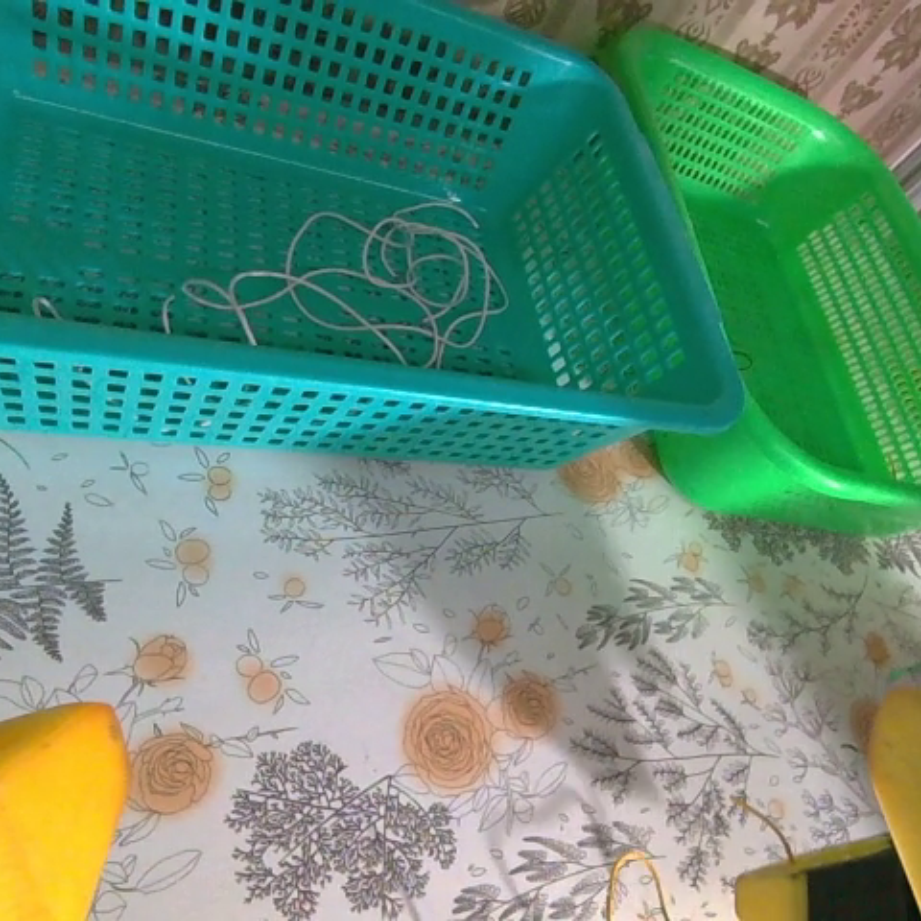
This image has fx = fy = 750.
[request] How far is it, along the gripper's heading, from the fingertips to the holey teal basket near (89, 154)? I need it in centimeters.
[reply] Something like 32.8 centimeters.
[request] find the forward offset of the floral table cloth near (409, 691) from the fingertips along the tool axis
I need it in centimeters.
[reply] Close to 16.7 centimeters.
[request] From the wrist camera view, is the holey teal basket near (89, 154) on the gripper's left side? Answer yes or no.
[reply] Yes
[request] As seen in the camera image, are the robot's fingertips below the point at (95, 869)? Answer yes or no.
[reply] No.
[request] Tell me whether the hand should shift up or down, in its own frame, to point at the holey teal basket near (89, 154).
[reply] In the tool frame, pointing straight at the holey teal basket near (89, 154) requires the gripper to move up.
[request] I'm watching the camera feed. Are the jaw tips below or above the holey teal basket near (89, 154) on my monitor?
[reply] The jaw tips appear below the holey teal basket near (89, 154) in the picture.
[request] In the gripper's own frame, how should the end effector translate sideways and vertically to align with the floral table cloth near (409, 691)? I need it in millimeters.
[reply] It's 33 millimeters left and 149 millimeters down in the gripper's frame.
